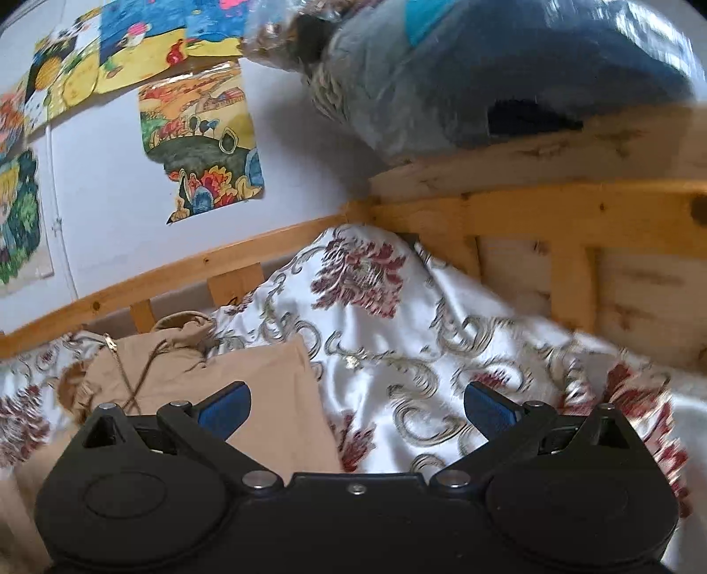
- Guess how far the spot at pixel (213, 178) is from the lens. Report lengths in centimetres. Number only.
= 66.5
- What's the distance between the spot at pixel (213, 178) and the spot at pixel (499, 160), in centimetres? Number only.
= 60.3
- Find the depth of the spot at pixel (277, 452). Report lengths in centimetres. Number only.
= 29.6
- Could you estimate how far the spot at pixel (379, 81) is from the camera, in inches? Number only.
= 14.3
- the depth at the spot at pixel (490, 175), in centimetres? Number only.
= 36.3
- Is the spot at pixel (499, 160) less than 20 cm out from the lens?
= no
